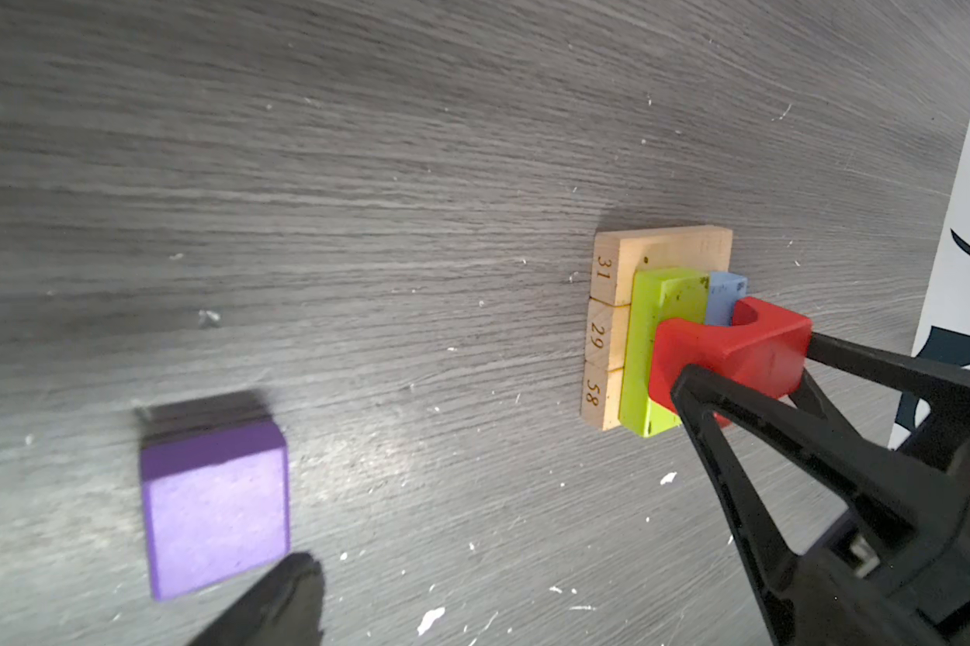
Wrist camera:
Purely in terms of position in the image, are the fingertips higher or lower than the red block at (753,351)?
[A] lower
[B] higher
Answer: A
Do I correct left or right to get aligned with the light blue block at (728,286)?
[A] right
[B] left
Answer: A
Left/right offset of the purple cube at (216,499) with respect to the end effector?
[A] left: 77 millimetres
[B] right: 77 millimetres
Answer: A
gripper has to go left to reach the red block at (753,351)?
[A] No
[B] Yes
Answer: A
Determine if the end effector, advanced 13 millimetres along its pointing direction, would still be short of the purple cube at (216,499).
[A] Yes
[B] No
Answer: A
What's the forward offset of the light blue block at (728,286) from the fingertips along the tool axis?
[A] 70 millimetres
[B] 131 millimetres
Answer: B
